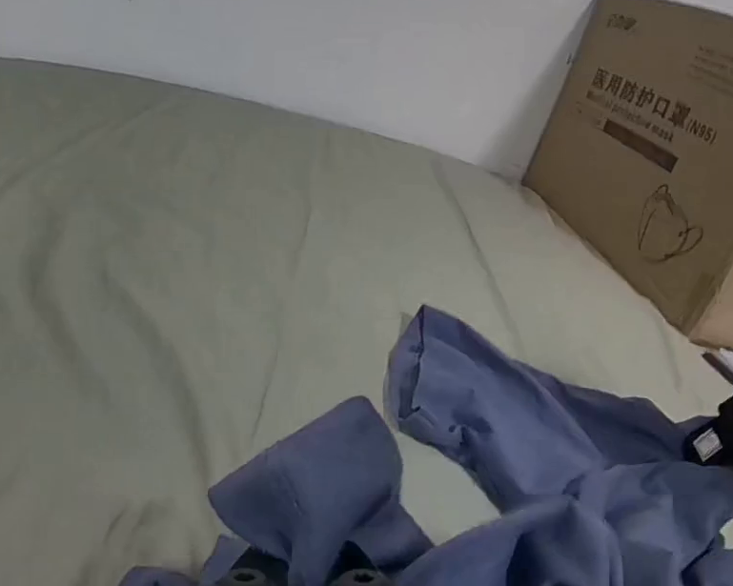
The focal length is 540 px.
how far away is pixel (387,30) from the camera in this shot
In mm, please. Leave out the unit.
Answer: 995
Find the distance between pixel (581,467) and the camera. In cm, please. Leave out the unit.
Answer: 35.4
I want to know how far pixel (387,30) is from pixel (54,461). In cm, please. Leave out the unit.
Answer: 99.9
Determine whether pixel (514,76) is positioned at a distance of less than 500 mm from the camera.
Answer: nope
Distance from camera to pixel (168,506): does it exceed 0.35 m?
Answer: nope
